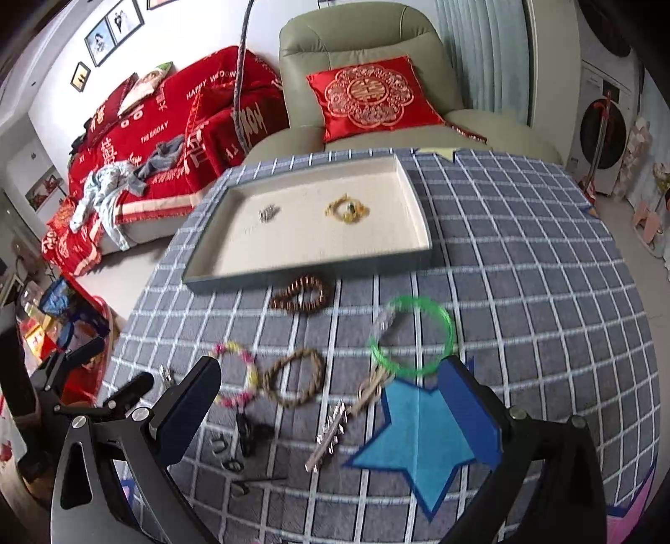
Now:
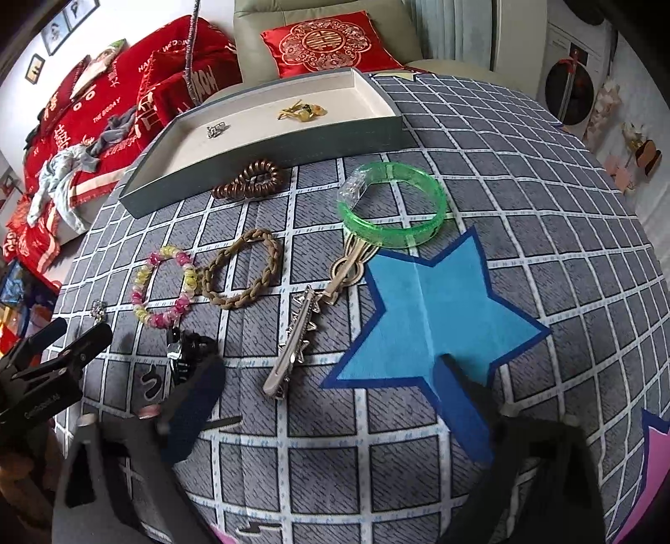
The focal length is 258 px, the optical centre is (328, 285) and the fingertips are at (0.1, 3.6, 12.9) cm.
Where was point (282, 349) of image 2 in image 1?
[319, 443]
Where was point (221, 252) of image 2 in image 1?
[278, 361]
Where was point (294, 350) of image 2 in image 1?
[327, 446]
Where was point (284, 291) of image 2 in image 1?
[324, 400]
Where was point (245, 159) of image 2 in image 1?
[296, 273]
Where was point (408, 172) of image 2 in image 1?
[430, 308]
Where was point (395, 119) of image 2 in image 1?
[428, 247]
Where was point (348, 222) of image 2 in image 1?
[375, 354]
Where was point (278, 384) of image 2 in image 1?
[314, 463]
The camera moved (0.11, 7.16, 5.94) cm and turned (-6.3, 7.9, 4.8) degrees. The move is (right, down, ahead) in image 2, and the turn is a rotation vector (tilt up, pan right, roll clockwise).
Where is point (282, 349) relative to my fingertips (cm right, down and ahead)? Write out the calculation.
In image 1: (319, 443)
Lens distortion: too large to triangulate
Estimated depth ≈ 12.8 cm
Right of the camera = (x - centre x) · depth / focal length = (282 - 328) · 12.8 / 258 = -2.3 cm
Down from the camera = (y - centre y) · depth / focal length = (349 - 285) · 12.8 / 258 = 3.2 cm
From the fingertips = (right, down, depth) - fingertips = (-2.3, 3.2, 12.8) - (0.1, 3.6, 12.9) = (-2.4, -0.4, -0.1) cm
Is that point where the fingertips would close? maybe
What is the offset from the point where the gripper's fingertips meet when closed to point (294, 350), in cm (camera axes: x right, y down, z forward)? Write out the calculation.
In image 1: (327, 446)
Lens distortion: too large to triangulate
Estimated depth ≈ 12.7 cm
Right of the camera = (x - centre x) · depth / focal length = (294 - 328) · 12.7 / 258 = -1.7 cm
Down from the camera = (y - centre y) · depth / focal length = (350 - 285) · 12.7 / 258 = 3.2 cm
From the fingertips = (right, down, depth) - fingertips = (-1.7, 3.2, 12.7) - (0.1, 3.6, 12.9) = (-1.8, -0.4, -0.2) cm
Is that point where the fingertips would close? yes
